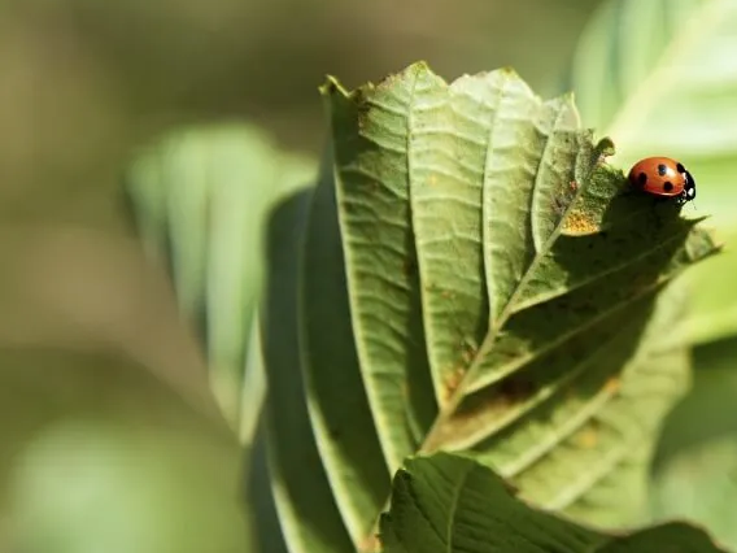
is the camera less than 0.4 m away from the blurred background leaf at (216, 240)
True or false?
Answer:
True.
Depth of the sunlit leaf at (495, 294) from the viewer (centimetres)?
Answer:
16.8
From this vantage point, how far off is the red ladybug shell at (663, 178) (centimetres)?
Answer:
16.5
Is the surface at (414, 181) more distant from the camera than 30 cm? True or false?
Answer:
False.
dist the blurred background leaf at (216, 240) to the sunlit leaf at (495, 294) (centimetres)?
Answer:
8.6
